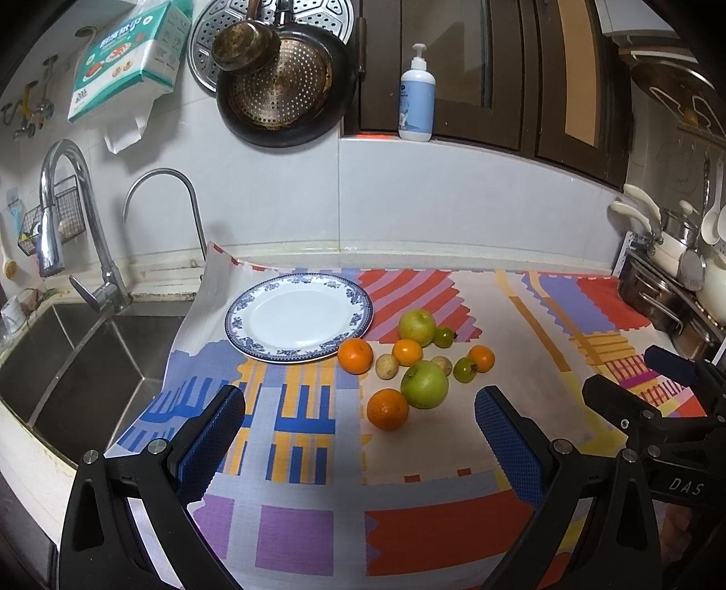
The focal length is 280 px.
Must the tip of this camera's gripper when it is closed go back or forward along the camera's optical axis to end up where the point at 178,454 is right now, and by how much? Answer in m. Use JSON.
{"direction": "back", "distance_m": 0.071}

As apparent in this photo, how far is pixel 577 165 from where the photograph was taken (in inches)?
17.54

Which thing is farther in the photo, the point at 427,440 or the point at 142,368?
the point at 142,368

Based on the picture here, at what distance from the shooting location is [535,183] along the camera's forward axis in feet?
1.396

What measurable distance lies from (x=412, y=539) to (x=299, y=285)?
1.346 feet

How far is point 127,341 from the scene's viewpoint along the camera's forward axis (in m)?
0.383

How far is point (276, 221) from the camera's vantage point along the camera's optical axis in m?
0.477

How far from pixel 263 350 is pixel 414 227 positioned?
337 millimetres

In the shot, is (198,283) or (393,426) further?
(198,283)

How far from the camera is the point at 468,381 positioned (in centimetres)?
30.4

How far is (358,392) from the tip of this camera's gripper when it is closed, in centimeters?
17.8

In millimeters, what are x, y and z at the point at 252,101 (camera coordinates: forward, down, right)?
(314, -313, -161)

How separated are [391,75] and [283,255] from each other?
405 mm

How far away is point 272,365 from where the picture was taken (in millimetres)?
328

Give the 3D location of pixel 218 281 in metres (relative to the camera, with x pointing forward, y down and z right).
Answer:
(0.428, -0.045, -0.239)

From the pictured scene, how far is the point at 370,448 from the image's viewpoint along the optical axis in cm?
24.2

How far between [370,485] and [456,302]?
327mm

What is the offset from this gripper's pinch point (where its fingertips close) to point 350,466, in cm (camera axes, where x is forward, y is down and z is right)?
(9.6, 10.9, -0.8)

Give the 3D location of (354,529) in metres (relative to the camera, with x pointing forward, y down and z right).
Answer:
(0.174, 0.180, -0.004)

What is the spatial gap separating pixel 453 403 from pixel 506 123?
0.538 meters

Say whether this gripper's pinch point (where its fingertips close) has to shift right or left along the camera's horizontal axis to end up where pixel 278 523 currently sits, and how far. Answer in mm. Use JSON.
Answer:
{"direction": "left", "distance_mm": 67}

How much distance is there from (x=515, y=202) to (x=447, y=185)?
0.148 m

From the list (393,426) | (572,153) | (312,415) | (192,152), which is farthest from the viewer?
(572,153)

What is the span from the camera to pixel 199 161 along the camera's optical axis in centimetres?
39.6

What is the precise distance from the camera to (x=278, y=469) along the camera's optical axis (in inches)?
8.59

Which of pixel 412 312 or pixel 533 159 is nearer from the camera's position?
pixel 412 312

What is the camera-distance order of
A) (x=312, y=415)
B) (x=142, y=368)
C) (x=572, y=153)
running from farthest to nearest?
(x=572, y=153)
(x=142, y=368)
(x=312, y=415)
